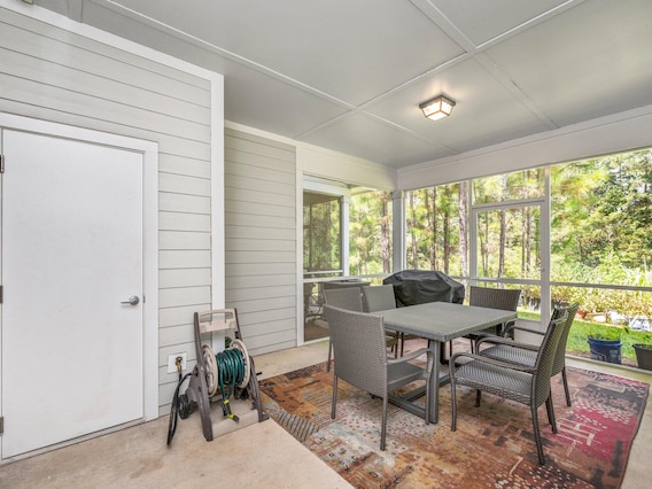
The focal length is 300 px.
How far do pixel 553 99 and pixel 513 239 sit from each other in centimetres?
208

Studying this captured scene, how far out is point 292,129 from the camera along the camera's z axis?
12.8 ft

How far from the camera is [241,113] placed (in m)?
3.43

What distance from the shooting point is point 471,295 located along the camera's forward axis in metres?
3.76

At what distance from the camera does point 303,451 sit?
1992 mm

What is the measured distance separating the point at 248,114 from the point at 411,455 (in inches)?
139

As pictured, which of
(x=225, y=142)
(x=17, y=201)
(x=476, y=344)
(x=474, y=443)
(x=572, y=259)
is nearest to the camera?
(x=17, y=201)

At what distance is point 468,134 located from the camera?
13.9 ft

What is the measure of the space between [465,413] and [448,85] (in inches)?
114

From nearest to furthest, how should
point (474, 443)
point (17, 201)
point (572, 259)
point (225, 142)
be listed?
point (17, 201) → point (474, 443) → point (225, 142) → point (572, 259)

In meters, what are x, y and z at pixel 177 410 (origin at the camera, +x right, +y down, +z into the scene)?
(-1.08, 1.20, 2.14)

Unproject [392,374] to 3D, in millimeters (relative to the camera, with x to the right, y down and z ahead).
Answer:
(483, 969, 2286)

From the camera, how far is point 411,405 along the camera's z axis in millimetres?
2520

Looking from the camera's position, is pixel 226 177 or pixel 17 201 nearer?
pixel 17 201

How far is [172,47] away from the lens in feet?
7.58

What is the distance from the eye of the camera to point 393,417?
245 cm

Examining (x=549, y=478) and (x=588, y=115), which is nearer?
(x=549, y=478)

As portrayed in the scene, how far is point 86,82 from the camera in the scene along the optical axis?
204 cm

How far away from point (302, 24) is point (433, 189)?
4.28 meters

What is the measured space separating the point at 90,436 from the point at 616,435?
12.3 feet

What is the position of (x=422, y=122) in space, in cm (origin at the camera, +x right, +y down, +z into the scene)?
(116, -148, 374)

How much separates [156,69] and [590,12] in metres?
3.07

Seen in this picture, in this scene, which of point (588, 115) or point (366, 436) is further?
point (588, 115)
